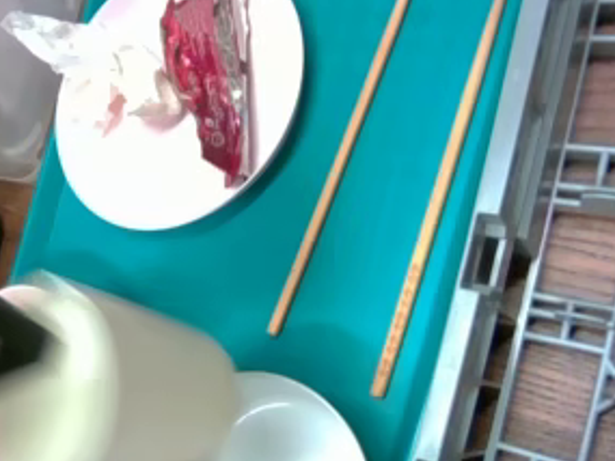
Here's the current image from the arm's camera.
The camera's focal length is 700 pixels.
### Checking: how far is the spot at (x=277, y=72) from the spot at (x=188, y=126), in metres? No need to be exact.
approximately 0.07 metres

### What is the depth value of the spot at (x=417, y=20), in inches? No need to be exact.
approximately 16 inches

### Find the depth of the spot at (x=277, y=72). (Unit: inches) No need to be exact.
approximately 17 inches

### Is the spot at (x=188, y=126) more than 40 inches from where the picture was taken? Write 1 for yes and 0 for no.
0

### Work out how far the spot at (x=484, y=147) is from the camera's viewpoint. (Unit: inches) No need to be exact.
approximately 15 inches

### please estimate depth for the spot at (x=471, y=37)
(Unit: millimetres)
approximately 403 millimetres

